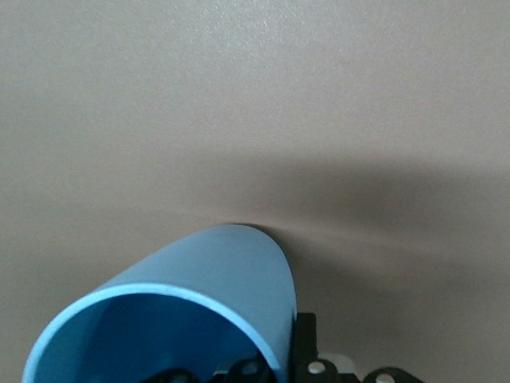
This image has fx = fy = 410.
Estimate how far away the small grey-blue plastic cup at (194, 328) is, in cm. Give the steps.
True size ≈ 7.3 cm
Edge pixels: (46, 328), (291, 328)
Size in pixels = 291 − 46 = 245 px
Distance = focal length × true size ÷ size in pixels = 410 × 7.3 ÷ 245 = 12.2 cm
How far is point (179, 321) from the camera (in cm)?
19.9
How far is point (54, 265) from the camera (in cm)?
22.2
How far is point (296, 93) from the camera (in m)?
0.201
